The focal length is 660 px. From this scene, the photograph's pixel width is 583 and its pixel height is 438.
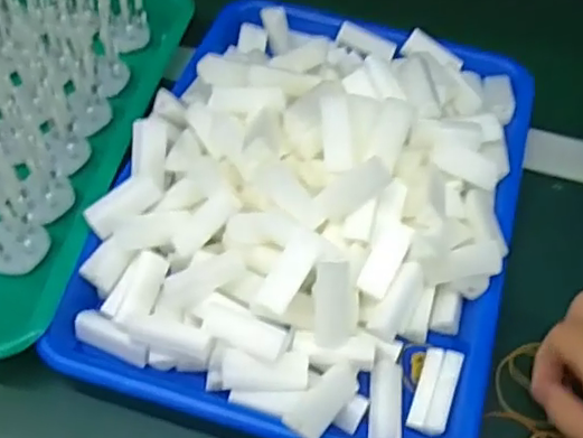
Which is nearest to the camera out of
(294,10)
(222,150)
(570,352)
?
(570,352)

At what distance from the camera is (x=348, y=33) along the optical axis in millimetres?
514

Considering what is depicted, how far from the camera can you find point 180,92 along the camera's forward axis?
0.46 meters

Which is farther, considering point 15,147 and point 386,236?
point 15,147

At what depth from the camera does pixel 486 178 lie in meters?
0.42

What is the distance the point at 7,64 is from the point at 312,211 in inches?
9.87

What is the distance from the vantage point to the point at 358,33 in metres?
0.52

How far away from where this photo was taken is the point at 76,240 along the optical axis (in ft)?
1.29

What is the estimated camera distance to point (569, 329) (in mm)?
346

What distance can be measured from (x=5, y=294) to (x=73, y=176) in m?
0.09

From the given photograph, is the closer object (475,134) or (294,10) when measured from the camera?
(475,134)

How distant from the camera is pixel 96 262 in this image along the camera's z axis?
1.275ft

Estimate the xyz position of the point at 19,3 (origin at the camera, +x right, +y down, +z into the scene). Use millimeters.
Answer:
(-201, -158, 496)

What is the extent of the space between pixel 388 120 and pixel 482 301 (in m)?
0.12

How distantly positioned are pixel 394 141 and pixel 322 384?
15.1 centimetres

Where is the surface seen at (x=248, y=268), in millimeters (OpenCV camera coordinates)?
(-24, 27, 369)

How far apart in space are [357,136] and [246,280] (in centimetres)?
11.0

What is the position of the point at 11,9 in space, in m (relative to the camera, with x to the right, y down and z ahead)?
(-0.205, -0.153, 0.493)

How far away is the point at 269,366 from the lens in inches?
13.70

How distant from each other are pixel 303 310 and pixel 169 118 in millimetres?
158

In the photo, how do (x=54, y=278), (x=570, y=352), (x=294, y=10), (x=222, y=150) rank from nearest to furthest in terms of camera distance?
1. (x=570, y=352)
2. (x=54, y=278)
3. (x=222, y=150)
4. (x=294, y=10)

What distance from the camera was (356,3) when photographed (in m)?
0.98
